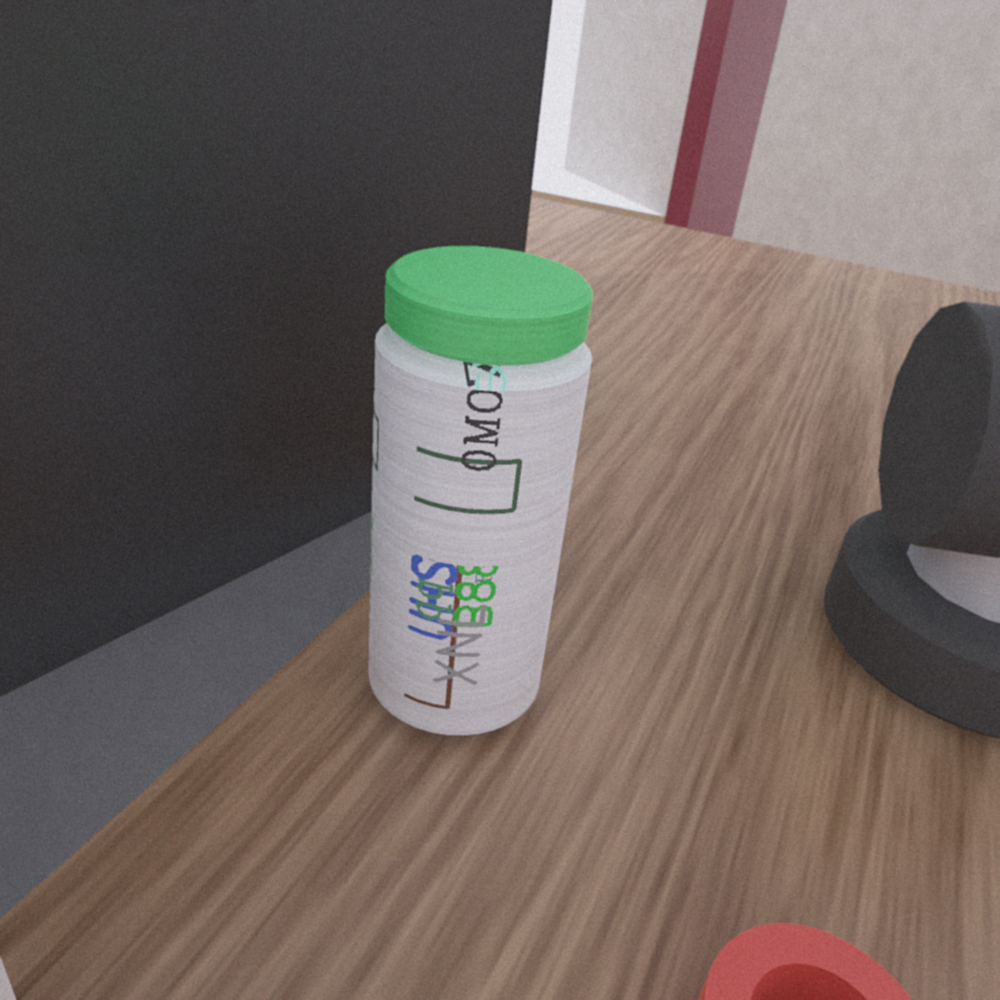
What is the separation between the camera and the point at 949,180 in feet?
10.108

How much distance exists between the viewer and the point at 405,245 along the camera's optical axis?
0.343 meters

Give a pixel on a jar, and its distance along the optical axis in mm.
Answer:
(471, 479), 227 mm

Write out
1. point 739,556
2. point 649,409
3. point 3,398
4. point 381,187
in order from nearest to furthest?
point 3,398
point 381,187
point 739,556
point 649,409

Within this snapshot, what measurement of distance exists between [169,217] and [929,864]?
30.1 cm

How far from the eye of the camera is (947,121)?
10.017 ft

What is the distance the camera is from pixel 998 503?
0.272 meters

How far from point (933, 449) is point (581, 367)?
148mm

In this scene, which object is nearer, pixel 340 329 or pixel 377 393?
pixel 377 393

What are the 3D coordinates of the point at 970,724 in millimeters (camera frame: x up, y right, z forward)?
(-79, 166, 304)

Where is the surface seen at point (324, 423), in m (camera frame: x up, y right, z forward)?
(0.031, -0.071, 0.347)

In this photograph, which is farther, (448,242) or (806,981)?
(448,242)

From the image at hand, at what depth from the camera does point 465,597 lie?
248mm

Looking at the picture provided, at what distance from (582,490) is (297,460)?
14.9 cm

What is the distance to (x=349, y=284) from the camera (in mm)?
328

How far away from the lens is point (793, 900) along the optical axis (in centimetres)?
24.5

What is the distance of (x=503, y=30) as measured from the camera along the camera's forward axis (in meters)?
0.338

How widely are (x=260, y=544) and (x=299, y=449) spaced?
0.042 meters
